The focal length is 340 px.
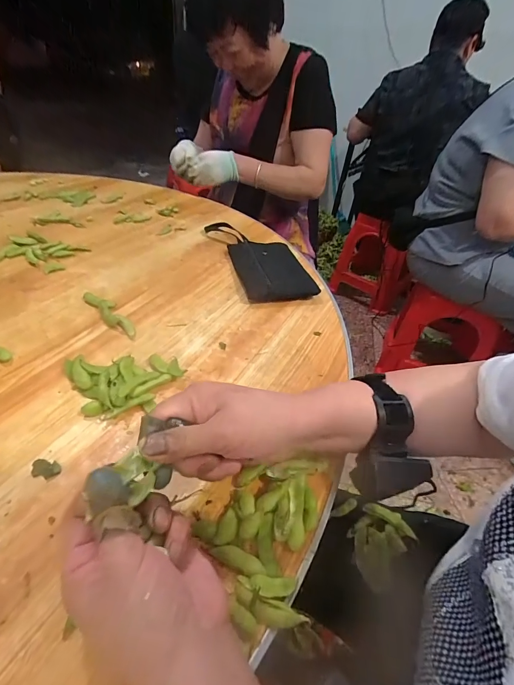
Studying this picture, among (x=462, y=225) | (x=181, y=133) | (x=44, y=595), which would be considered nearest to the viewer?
(x=44, y=595)

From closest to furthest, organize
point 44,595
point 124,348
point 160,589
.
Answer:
point 160,589, point 44,595, point 124,348

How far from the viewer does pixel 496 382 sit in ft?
0.96

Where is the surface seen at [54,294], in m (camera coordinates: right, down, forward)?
(-0.288, -0.069, 0.487)

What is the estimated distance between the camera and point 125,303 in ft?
1.59

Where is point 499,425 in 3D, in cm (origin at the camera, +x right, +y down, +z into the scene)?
(21.1, 7.2, 29.8)

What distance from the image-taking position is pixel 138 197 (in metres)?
0.79

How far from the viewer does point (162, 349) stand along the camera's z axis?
42.0cm

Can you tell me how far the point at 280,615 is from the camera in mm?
224

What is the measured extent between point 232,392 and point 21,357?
0.29 metres

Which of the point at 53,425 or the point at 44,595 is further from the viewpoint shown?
the point at 53,425

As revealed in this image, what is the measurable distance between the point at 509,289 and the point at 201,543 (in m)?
1.07

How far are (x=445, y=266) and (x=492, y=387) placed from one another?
90.2cm

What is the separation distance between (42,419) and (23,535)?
110 mm

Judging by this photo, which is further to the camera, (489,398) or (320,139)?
(320,139)

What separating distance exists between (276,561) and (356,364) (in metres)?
1.26

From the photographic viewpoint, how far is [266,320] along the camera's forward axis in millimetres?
483

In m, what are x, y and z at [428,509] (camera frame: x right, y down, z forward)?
(0.513, 0.499, 1.022)

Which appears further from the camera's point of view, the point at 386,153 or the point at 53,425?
the point at 386,153

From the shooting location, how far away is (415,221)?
3.511 feet

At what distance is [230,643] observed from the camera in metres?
0.19

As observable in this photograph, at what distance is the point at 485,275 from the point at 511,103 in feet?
1.38

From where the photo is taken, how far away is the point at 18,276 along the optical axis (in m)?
0.51
